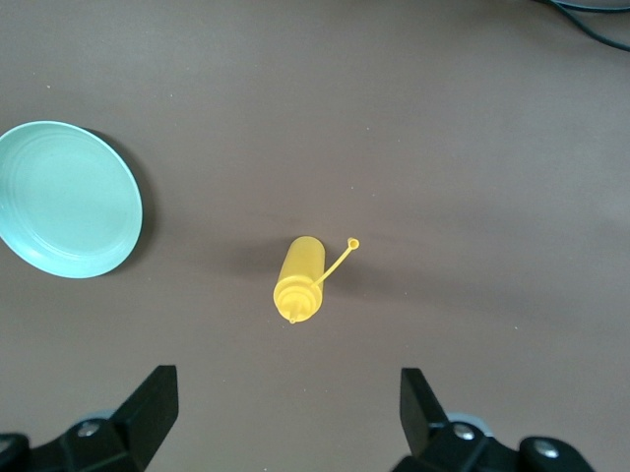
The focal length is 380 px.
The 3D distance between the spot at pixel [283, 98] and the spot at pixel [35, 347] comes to 51 centimeters.
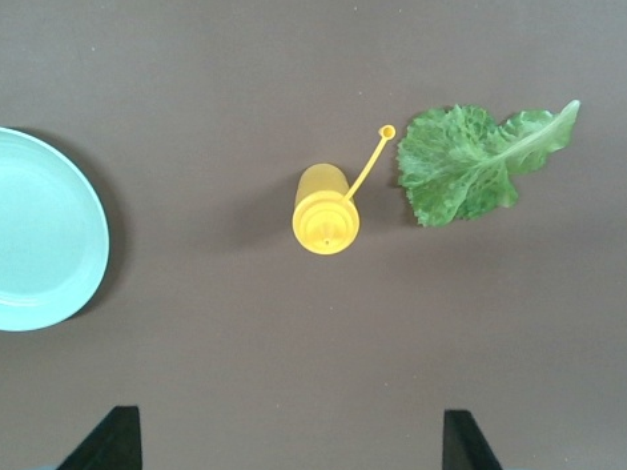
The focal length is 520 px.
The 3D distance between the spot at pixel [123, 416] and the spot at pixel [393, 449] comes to 51 centimeters.
